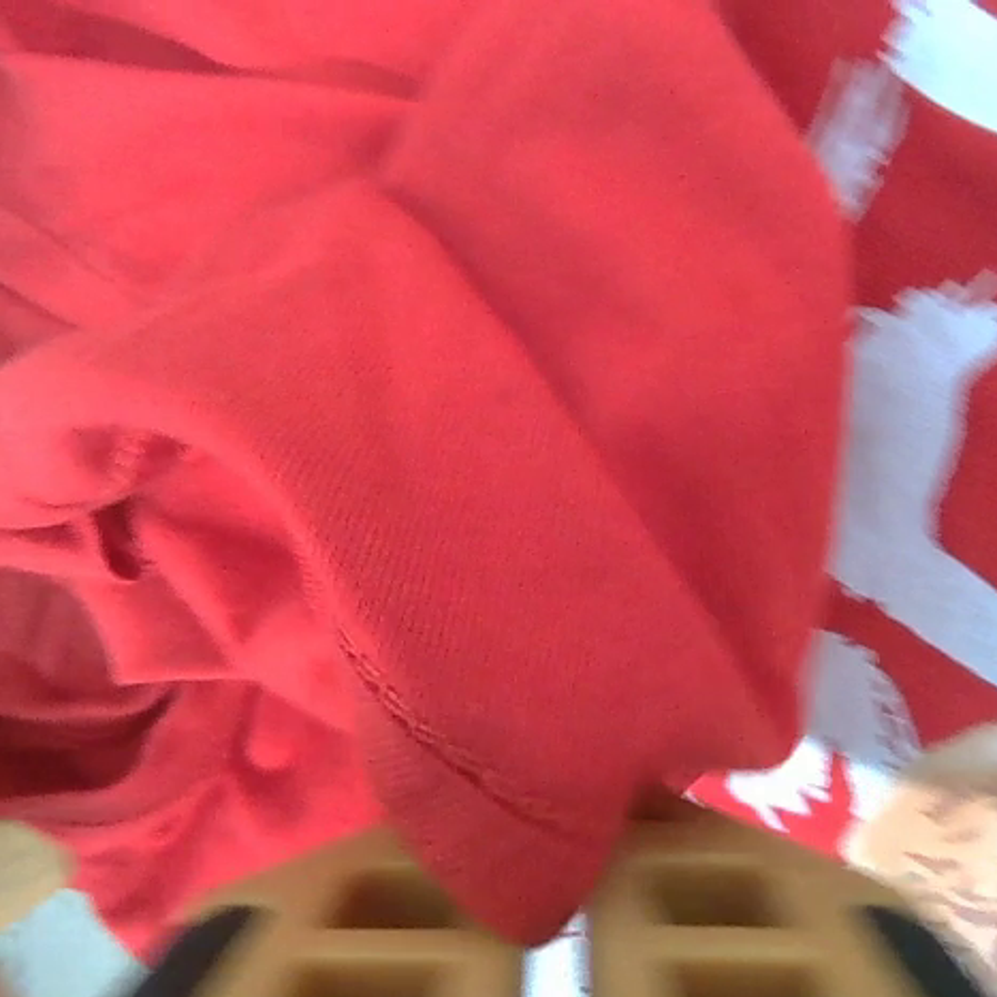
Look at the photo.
what's the in-plane offset to the red cloth at (385, 460) from the tool tip's line
I need it in centimeters. No need to be exact. left: 2 cm and up: 4 cm
